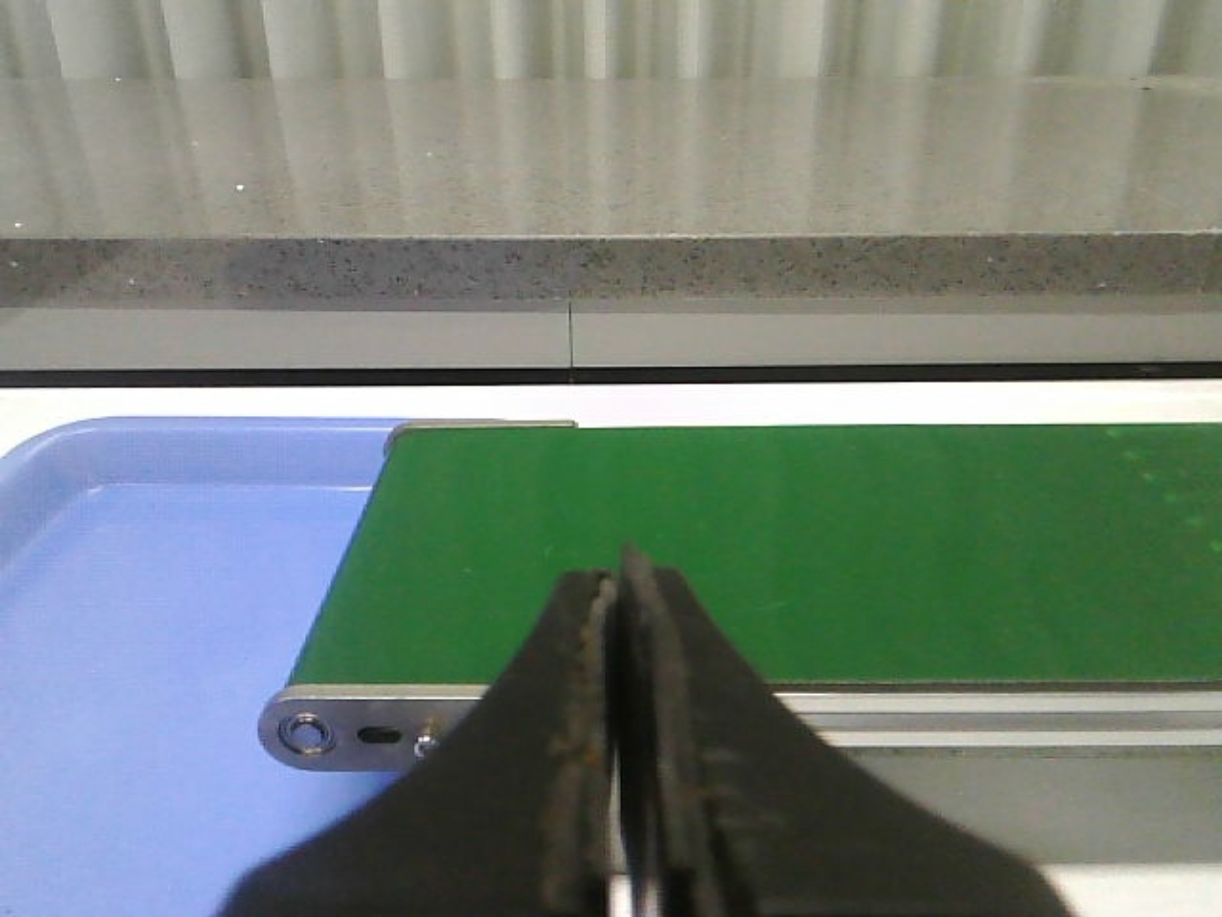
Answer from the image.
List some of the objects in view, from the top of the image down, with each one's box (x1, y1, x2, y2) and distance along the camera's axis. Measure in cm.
blue plastic tray: [0, 418, 393, 915], 40.8 cm
green metal box: [260, 422, 1222, 862], 27.7 cm

